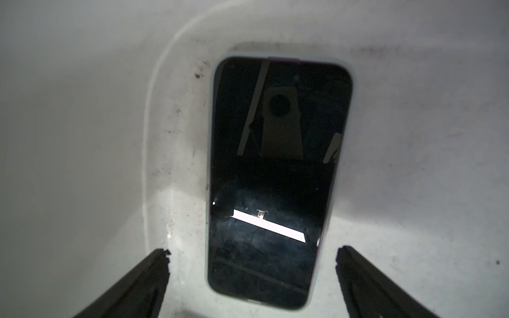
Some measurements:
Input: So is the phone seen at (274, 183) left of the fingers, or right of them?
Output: Right
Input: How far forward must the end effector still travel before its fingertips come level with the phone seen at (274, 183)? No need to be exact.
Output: 0.03 m
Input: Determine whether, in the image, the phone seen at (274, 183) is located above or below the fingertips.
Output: Above
